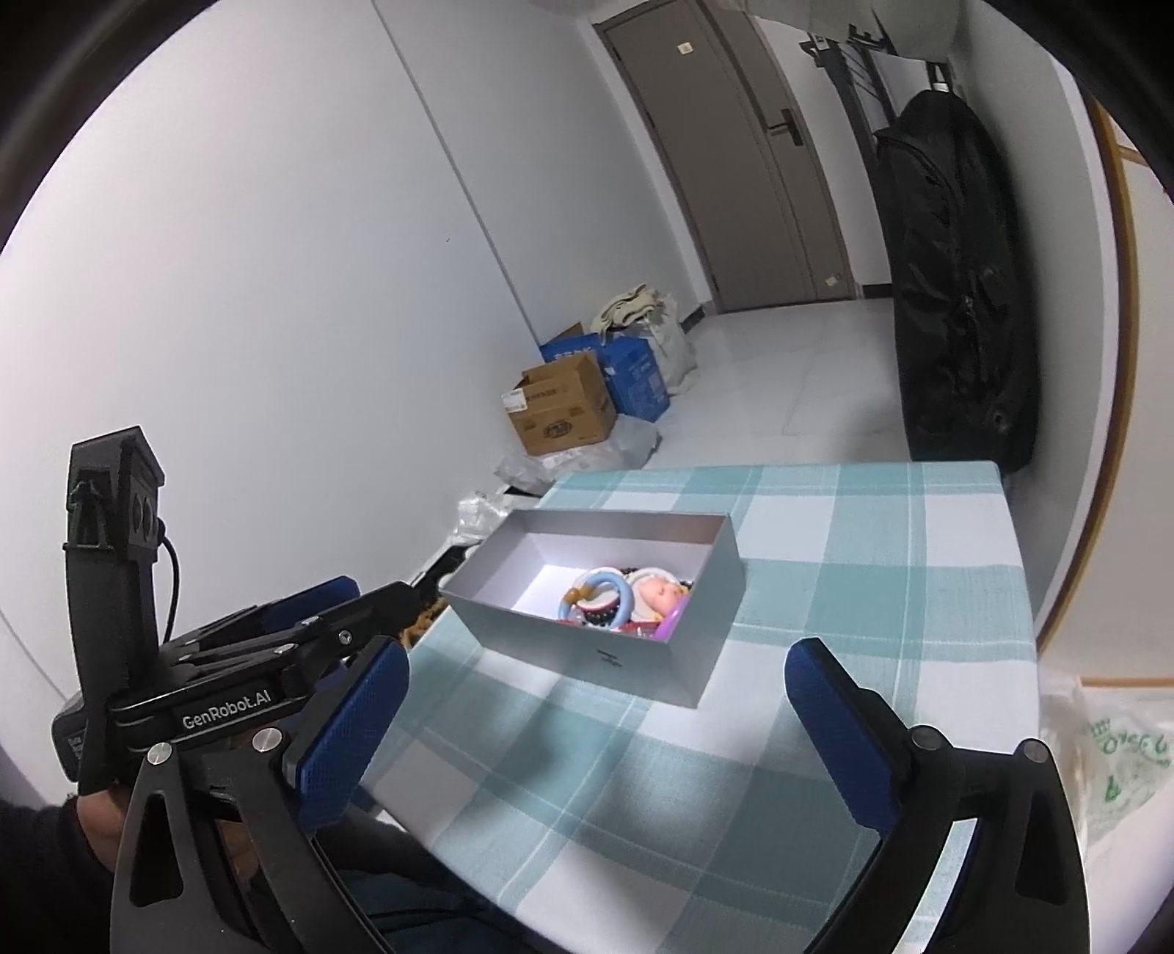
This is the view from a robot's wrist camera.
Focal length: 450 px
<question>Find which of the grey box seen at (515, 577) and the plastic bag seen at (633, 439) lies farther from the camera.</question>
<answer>That would be the plastic bag.</answer>
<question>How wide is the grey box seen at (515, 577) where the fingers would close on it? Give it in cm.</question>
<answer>About 11.4 cm, judging by the image.</answer>
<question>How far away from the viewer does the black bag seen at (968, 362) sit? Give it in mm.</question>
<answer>I'd say 312 mm.</answer>
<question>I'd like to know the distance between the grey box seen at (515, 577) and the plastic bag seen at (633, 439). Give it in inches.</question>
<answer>About 39.0 in apart.</answer>
